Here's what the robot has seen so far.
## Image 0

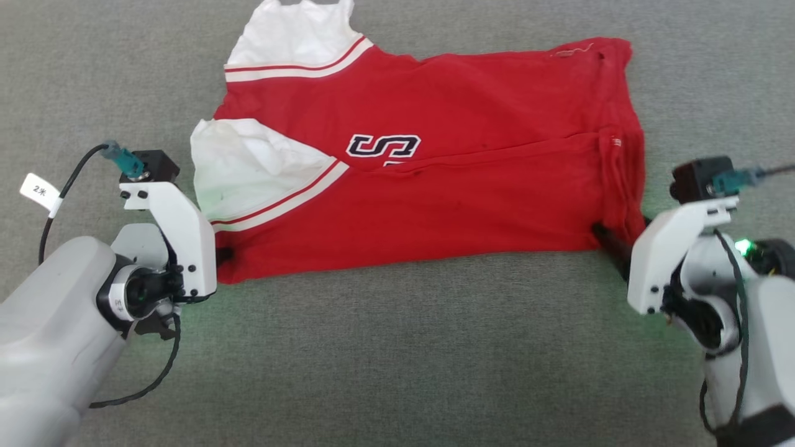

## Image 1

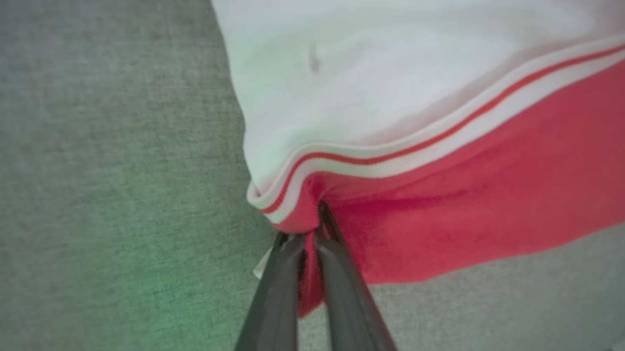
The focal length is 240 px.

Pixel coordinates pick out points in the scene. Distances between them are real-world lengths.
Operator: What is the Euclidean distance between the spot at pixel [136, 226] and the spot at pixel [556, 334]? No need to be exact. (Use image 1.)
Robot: 238 millimetres
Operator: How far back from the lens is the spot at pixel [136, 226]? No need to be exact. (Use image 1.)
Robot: 90 millimetres
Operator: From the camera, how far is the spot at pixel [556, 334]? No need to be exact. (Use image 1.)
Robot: 145 millimetres
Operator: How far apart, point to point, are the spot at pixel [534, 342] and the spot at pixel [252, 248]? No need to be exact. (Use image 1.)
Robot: 180 millimetres
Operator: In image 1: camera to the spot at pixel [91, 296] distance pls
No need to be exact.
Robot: 92 millimetres
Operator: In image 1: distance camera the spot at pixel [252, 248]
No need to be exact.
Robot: 98 millimetres
